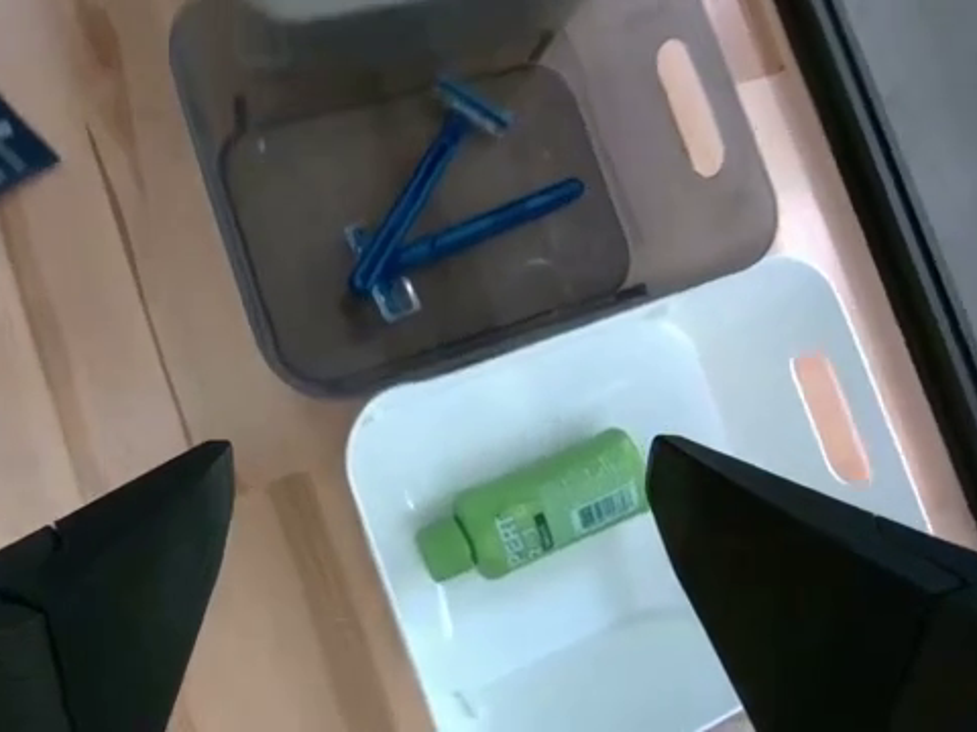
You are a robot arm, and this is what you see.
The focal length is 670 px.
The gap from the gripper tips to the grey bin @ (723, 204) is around eight inches.
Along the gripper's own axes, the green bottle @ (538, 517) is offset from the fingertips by two inches right, four inches down and five inches forward.
